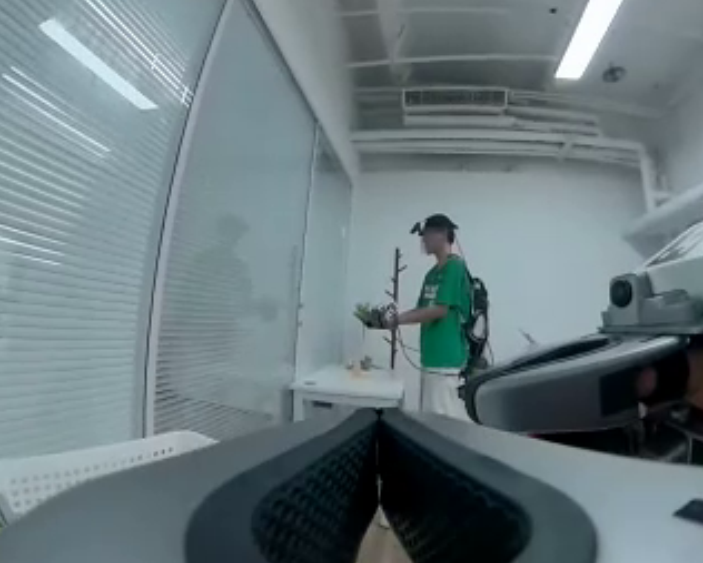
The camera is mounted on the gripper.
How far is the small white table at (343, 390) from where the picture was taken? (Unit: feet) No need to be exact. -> Approx. 6 ft.
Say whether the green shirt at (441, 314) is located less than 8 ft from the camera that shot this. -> Yes.
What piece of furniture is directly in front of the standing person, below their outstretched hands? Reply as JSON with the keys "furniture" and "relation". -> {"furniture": "white table", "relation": "in front of the person, below their hands"}
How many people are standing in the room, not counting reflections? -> One person
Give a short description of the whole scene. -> In a white room with exposed ceiling pipes and a long bright light, someone in a green top, dark cap and backpack stands side-on with their hands held out over a white surface. Glass panels with blinds line the left side, and a dark stand with pegs is near the far wall. Dark gripper jaws fill the bottom of the view, and grey and black equipment is at the right.
